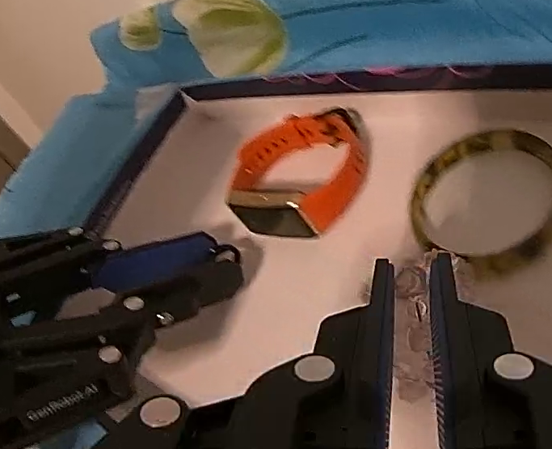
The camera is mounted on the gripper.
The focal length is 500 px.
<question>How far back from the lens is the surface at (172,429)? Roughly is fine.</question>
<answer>71mm</answer>
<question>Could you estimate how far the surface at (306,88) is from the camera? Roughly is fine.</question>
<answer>245mm</answer>
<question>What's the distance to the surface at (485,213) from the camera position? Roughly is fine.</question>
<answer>171mm</answer>
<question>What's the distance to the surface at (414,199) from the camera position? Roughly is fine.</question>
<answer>187mm</answer>
